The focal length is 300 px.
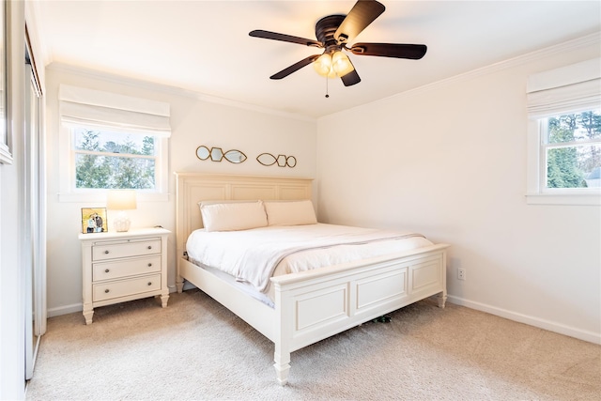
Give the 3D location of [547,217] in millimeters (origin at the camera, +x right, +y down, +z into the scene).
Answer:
(2144, 146, 2570)

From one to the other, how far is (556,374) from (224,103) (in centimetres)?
406

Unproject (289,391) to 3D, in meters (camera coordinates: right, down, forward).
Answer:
(-0.06, 1.13, 1.75)

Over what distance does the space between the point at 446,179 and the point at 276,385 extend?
263 centimetres

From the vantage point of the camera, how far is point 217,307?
118 inches

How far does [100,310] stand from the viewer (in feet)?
9.61

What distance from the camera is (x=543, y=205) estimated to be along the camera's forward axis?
259 centimetres

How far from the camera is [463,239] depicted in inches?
123

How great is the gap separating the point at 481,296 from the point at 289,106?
10.7 feet

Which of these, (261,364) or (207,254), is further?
(207,254)

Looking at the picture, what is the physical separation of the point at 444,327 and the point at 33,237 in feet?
10.8

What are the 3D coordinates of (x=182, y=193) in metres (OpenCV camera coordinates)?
(-1.39, -0.08, 3.51)

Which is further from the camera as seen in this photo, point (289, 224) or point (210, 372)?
point (289, 224)

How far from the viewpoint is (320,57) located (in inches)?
85.0

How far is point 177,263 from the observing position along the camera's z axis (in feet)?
11.4

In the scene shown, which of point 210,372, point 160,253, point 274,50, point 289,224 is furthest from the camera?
point 289,224

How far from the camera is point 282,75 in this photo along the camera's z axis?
2.48 metres

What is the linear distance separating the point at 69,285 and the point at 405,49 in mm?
3629

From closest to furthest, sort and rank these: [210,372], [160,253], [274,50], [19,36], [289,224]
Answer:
[19,36] → [210,372] → [274,50] → [160,253] → [289,224]

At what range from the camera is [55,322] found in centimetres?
265

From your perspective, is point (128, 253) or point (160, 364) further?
point (128, 253)

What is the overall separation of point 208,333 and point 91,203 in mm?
1812

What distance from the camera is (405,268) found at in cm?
263
